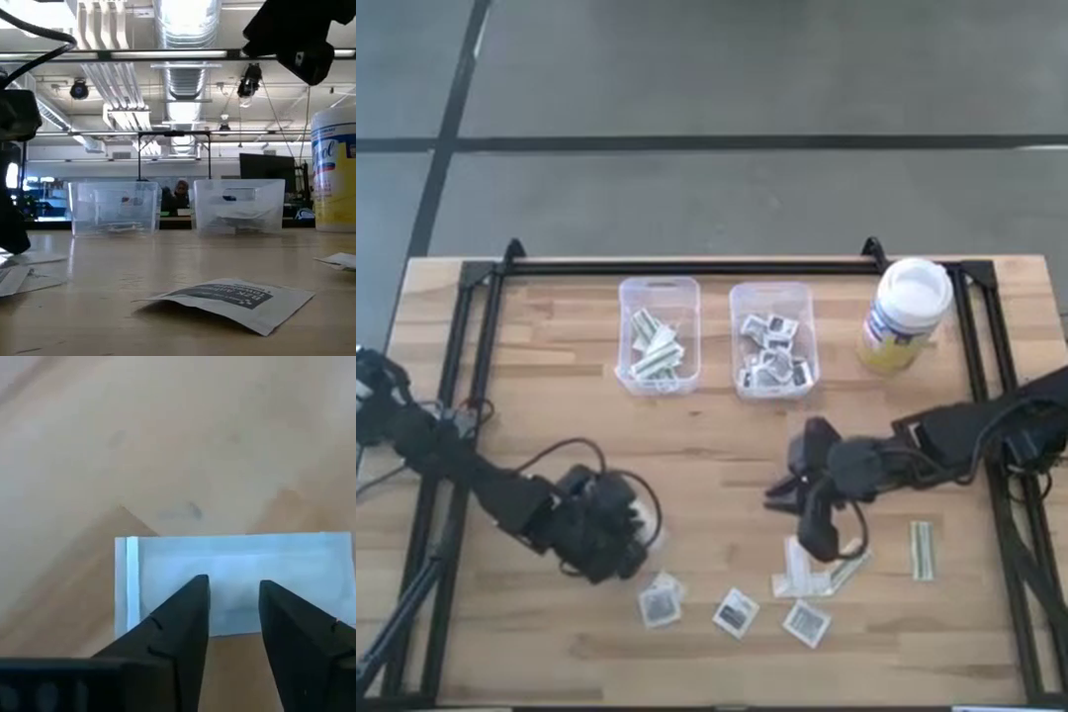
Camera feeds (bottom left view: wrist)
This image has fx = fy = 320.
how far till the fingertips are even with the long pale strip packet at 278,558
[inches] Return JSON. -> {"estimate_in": 0.5}
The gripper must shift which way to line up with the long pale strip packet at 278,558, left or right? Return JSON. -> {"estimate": "right"}
